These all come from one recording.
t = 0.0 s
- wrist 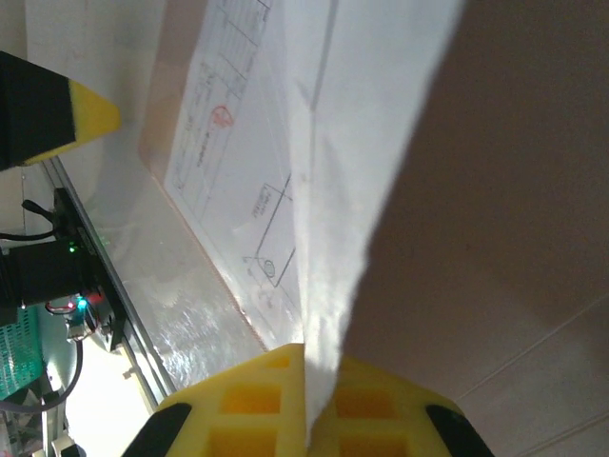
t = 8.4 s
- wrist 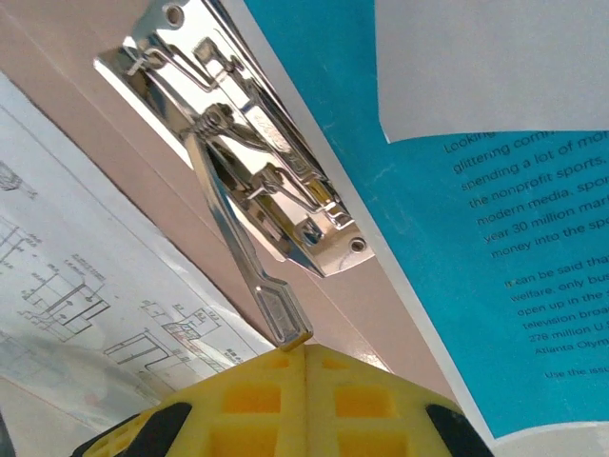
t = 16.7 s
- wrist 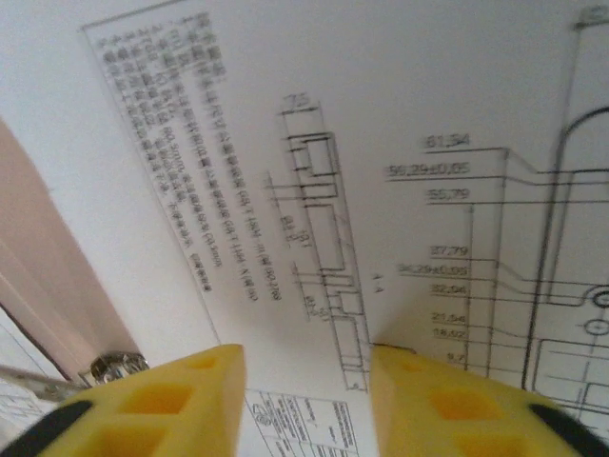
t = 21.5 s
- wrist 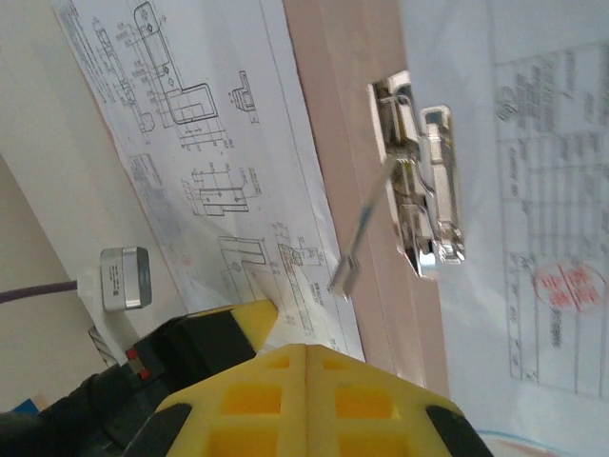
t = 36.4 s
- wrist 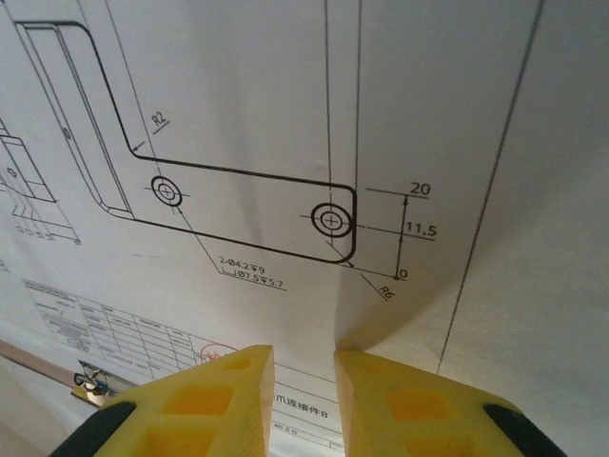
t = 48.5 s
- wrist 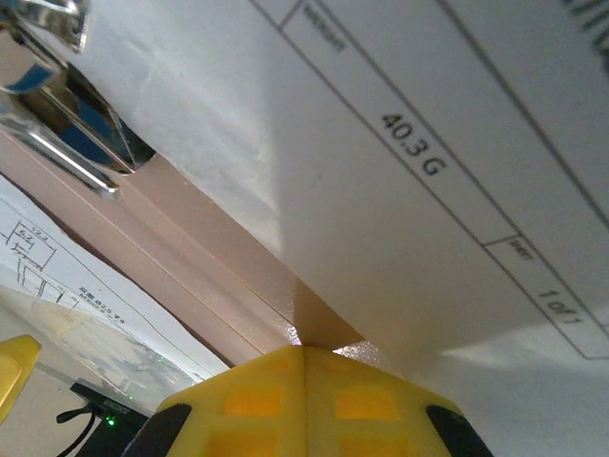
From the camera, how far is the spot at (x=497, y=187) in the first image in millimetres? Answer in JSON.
{"value_mm": 100}
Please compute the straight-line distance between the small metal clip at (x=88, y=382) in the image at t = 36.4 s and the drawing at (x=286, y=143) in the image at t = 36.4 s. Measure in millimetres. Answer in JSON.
{"value_mm": 171}
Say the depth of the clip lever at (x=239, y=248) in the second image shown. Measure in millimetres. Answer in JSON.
{"value_mm": 90}
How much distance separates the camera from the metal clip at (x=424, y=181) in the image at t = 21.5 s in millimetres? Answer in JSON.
{"value_mm": 168}
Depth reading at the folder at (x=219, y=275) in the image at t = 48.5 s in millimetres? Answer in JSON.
{"value_mm": 80}
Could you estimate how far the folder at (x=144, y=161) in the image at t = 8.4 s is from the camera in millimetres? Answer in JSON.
{"value_mm": 131}
